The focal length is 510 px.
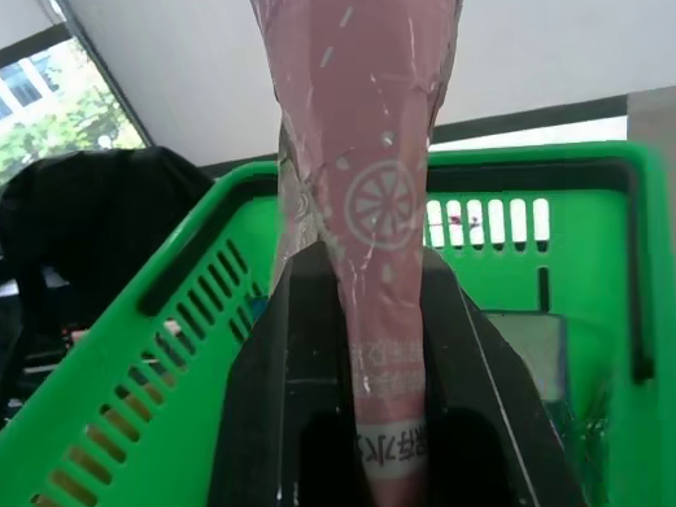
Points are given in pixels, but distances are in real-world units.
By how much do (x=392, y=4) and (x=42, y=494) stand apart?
274 mm

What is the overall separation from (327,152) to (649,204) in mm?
208

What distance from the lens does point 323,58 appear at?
6.8 cm

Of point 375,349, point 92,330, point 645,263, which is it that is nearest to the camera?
point 375,349

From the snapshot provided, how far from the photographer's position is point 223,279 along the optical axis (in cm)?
33.2

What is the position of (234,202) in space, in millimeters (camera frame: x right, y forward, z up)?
(-68, 334, 34)

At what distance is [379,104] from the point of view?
0.07 metres

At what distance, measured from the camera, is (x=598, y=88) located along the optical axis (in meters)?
0.69

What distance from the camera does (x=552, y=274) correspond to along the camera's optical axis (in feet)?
0.95

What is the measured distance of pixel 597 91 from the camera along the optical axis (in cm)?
69.2

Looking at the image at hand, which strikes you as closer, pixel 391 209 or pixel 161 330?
pixel 391 209

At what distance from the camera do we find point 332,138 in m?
0.07

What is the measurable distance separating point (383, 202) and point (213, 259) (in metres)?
0.27

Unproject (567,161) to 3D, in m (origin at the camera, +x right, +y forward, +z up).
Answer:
(0.112, 0.251, 0.045)

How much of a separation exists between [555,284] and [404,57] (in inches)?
9.92

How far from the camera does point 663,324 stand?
182 mm

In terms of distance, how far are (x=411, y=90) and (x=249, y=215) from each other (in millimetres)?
287

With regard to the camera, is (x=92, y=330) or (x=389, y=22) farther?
(x=92, y=330)

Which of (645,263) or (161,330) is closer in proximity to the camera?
(645,263)

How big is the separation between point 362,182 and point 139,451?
275 mm

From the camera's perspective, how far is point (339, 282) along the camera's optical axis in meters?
0.07

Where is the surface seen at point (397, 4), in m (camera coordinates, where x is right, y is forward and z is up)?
(0.008, 0.068, 0.034)

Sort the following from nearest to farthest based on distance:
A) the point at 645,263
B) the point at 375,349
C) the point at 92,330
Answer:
the point at 375,349 → the point at 645,263 → the point at 92,330
